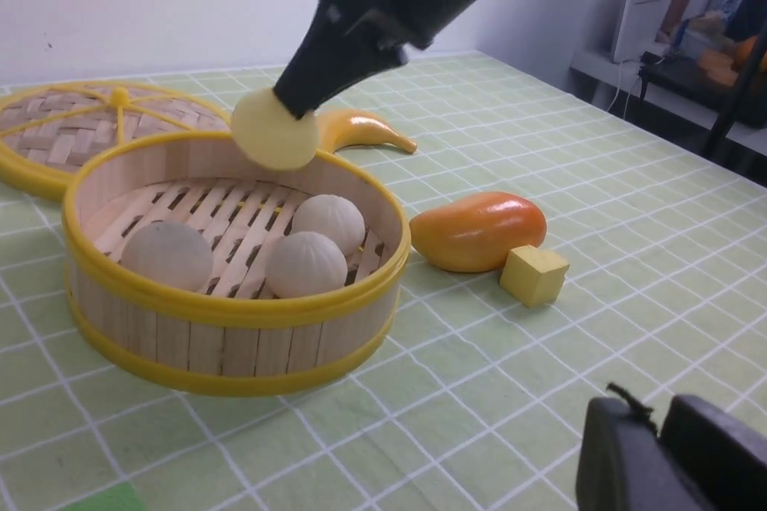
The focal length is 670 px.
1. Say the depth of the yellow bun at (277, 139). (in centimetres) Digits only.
42.1
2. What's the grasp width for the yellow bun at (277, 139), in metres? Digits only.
0.038
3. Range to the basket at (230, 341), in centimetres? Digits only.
37.1
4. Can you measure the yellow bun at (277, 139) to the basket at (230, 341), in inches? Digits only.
5.2
